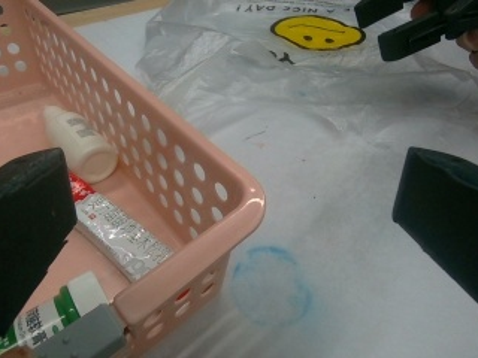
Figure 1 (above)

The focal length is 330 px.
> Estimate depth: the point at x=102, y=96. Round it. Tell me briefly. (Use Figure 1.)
20 centimeters or so.
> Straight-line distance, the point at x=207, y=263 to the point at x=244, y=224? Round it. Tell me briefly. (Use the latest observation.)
Estimated: 2 centimeters.
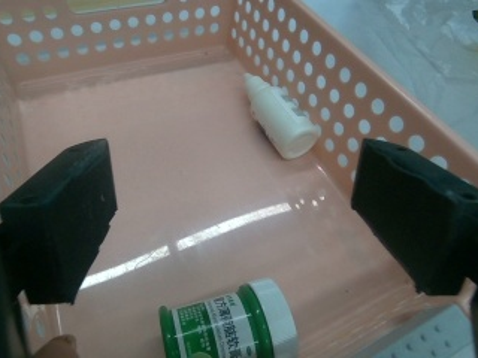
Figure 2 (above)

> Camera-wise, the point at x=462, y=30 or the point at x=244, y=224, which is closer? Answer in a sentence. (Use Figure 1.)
The closer one is the point at x=244, y=224.
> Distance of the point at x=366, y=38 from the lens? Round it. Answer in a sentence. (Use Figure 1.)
Its depth is about 44 centimeters.
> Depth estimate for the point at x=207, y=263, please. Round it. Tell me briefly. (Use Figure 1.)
About 10 centimeters from the camera.
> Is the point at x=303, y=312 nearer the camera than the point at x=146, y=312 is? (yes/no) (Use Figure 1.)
no
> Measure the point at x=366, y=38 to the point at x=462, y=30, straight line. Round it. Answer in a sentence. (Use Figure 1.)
That's roughly 20 centimeters.
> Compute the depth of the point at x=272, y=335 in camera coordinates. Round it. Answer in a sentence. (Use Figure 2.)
The depth is 14 centimeters.
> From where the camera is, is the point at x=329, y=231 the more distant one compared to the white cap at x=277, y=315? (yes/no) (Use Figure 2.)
yes
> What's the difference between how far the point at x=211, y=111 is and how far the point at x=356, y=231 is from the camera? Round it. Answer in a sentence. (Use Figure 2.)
I'd say 5 centimeters.
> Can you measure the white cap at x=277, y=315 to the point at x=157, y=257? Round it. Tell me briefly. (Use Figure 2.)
About 8 centimeters.
